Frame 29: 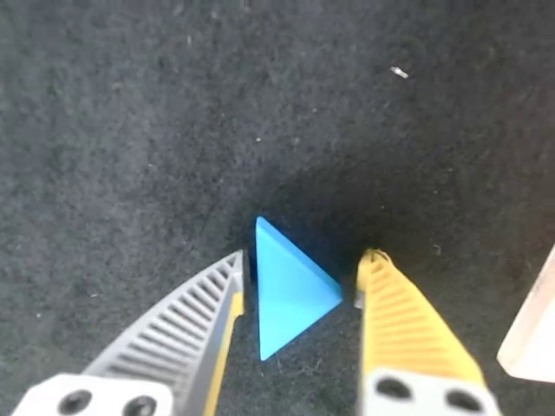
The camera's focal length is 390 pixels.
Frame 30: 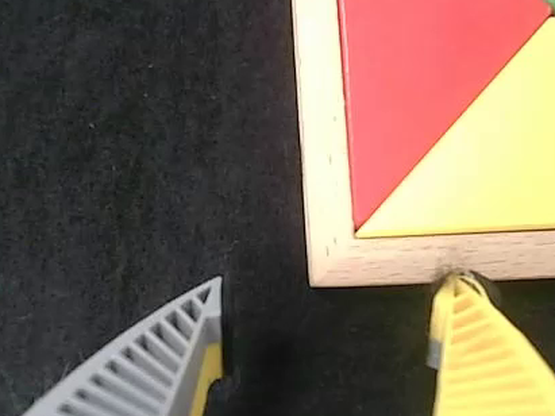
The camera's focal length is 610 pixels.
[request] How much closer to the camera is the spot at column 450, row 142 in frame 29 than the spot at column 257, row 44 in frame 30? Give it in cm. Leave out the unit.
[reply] 4.4
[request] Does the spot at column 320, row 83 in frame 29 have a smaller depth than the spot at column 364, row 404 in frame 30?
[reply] Yep.
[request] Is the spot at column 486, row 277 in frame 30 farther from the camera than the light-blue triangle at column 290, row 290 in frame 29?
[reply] Yep.
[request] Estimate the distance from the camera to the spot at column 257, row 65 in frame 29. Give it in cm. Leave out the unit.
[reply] 9.3
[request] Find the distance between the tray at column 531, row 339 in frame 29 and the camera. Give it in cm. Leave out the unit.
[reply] 11.9
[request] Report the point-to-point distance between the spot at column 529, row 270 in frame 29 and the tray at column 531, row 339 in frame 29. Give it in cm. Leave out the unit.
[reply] 2.2
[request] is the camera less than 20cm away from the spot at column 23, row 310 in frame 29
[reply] Yep.
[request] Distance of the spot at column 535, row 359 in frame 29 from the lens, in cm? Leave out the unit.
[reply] 12.2
